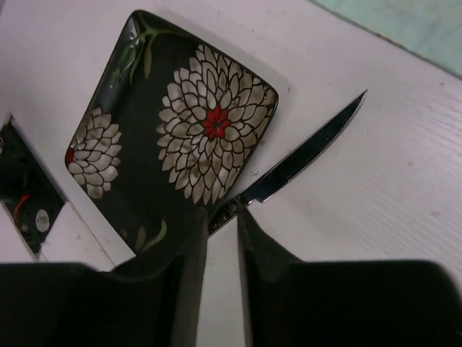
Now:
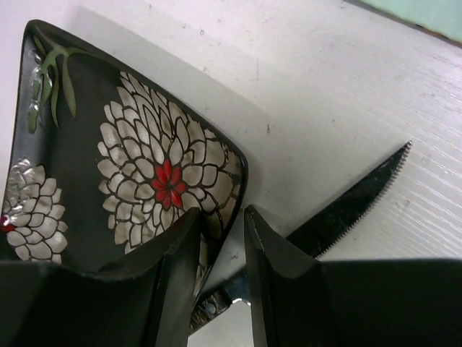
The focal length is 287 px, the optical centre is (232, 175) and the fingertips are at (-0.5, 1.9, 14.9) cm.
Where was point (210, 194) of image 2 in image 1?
[247, 124]
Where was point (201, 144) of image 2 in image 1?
[247, 90]
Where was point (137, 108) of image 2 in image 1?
[202, 71]
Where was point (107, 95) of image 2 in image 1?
[178, 64]
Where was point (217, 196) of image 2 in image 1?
[253, 123]
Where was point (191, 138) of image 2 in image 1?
[241, 88]
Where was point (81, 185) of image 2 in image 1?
[140, 129]
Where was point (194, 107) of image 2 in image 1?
[247, 67]
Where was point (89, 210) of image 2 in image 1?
[143, 148]
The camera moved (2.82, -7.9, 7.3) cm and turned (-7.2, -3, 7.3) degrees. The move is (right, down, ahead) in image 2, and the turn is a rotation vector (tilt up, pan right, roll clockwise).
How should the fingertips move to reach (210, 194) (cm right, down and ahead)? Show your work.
In image 1: (247, 124)
Lens distortion: small
Without the rotation = (247, 124) rotated by (7.2, 3, -7.3) degrees = (254, 83)
Parallax in y = 83 - 194 = -111 px
Pixels from centre = 83 - 175 = -92 px
Depth = (focal length · move down - pixels from centre · move ahead) / parallax = (287 · (-7.9) - (-92) · 7.3) / (-111) = (-2267.3 - (-671.6)) / (-111) = -1595.7 / (-111) = 14.4 cm
Right of the camera = (x - centre x) · depth / focal length = (210 - 232) · 14.4 / 287 = -1.1 cm
Down from the camera = (y - centre y) · depth / focal length = (194 - 175) · 14.4 / 287 = 1.0 cm
From the fingertips = (right, down, depth) - fingertips = (-1.1, 1.0, 14.4) - (-0.5, 1.9, 14.9) = (-0.6, -0.9, -0.5) cm
Would closing now pinch that exact spot? maybe
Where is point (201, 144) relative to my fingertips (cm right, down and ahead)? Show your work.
In image 1: (247, 90)
Lens distortion: small
Without the rotation = (247, 90) rotated by (7.2, 3, -7.3) degrees = (249, 46)
Parallax in y = 46 - 144 = -98 px
Pixels from centre = 46 - 175 = -129 px
Depth = (focal length · move down - pixels from centre · move ahead) / parallax = (287 · (-7.9) - (-129) · 7.3) / (-98) = (-2267.3 - (-941.7)) / (-98) = -1325.6 / (-98) = 13.5 cm
Right of the camera = (x - centre x) · depth / focal length = (201 - 232) · 13.5 / 287 = -1.5 cm
Down from the camera = (y - centre y) · depth / focal length = (144 - 175) · 13.5 / 287 = -1.5 cm
From the fingertips = (right, down, depth) - fingertips = (-1.5, -1.5, 13.5) - (-0.5, 1.9, 14.9) = (-1.0, -3.4, -1.4) cm
Would closing now pinch that exact spot? no
